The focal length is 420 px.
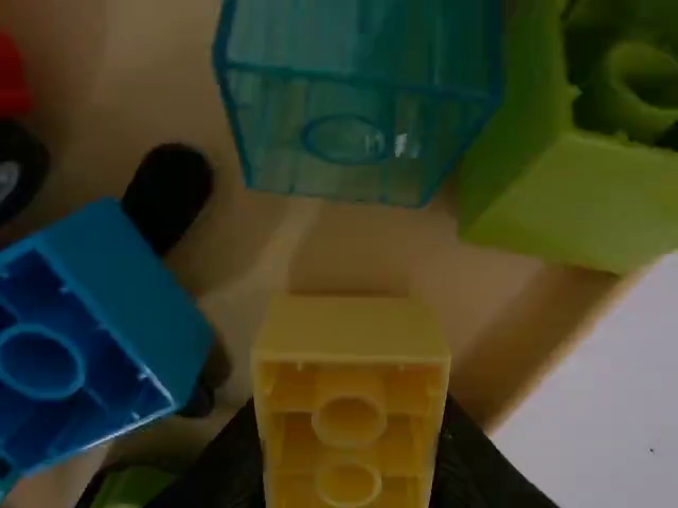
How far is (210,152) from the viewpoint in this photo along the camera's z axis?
7.5cm

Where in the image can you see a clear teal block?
[360,95]

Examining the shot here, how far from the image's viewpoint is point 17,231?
81 millimetres

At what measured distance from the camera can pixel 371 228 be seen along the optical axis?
82 mm

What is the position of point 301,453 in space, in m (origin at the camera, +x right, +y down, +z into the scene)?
(-0.008, 0.034, 0.072)

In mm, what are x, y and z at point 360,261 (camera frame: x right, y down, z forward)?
(3, 1, 85)

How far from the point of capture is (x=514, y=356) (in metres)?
0.088

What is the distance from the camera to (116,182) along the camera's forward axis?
0.077 meters

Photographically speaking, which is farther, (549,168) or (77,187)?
(77,187)

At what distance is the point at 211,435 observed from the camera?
0.335 feet

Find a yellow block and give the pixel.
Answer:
(352, 337)

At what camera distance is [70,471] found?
106mm

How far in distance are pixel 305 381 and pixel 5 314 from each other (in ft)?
0.154

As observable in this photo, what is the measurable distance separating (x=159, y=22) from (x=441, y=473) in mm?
88

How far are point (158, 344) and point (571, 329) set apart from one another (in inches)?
2.95

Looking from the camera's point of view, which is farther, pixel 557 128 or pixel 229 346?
pixel 229 346

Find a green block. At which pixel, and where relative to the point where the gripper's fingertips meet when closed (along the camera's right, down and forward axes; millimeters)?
(551, 202), offset (29, -42, -36)

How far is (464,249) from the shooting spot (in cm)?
8.4

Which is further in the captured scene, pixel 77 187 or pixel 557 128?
pixel 77 187
